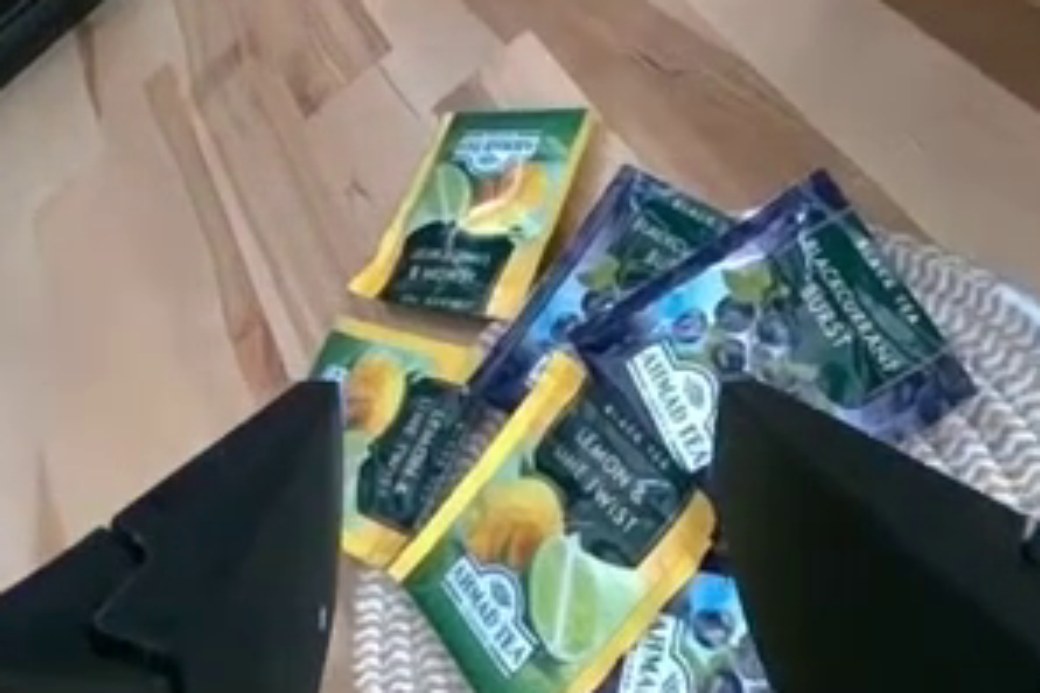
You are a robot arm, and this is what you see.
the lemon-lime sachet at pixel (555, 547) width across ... 7 cm
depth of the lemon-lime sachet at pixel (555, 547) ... 28 cm
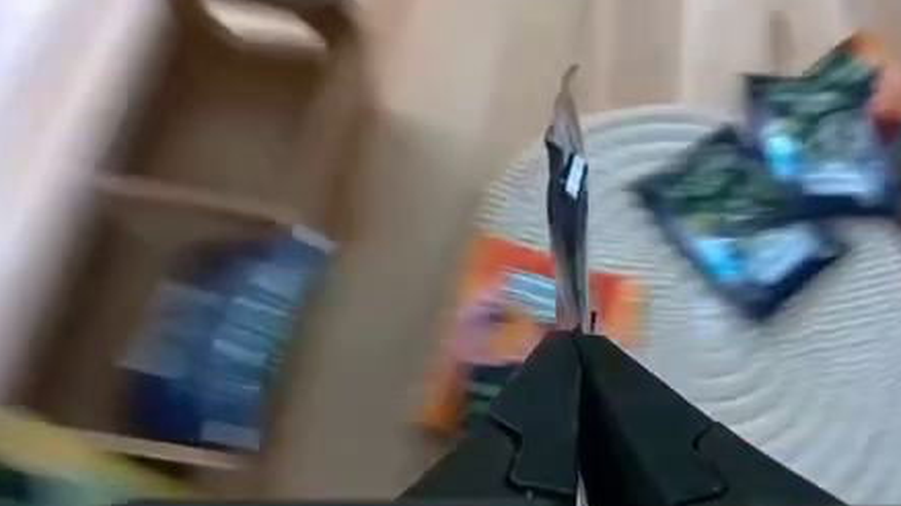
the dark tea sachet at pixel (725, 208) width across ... 7 cm
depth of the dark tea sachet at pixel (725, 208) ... 28 cm
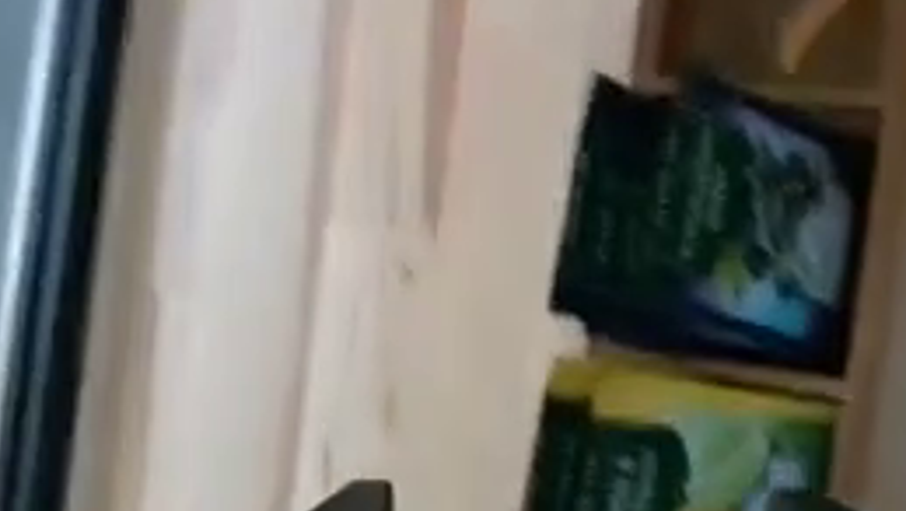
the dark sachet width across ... 8 cm
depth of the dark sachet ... 30 cm
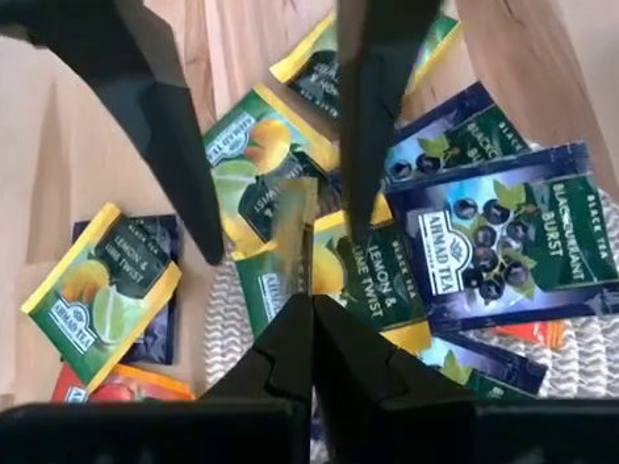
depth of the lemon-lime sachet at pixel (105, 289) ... 22 cm
